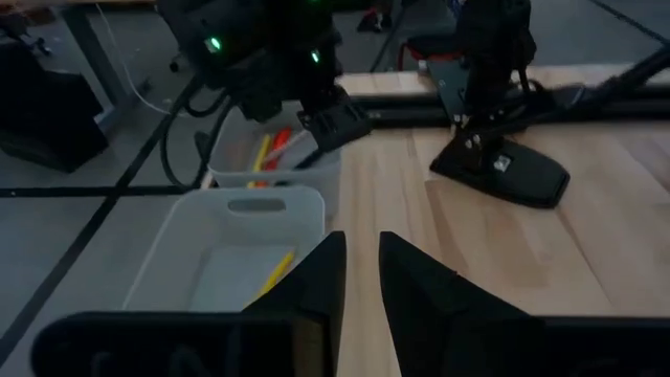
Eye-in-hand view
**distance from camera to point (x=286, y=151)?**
That's 18.8 inches.

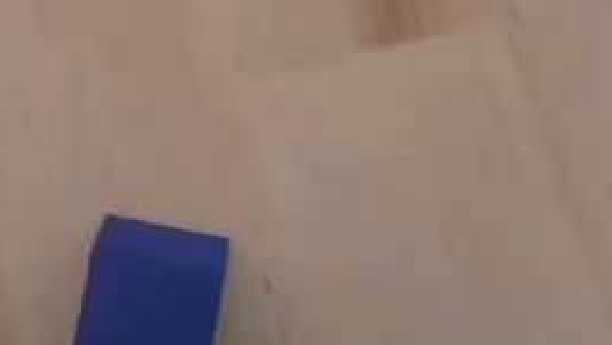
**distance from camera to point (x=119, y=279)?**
That's 4.3 inches.

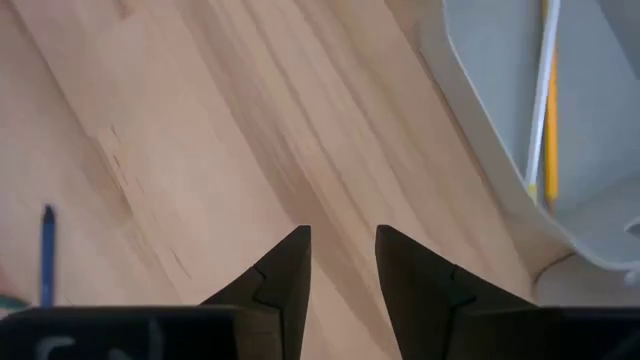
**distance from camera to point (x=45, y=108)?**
That's 10.3 inches.

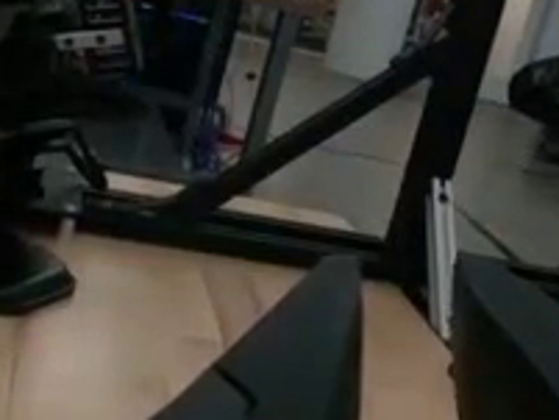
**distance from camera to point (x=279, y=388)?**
That's 2.9 inches.

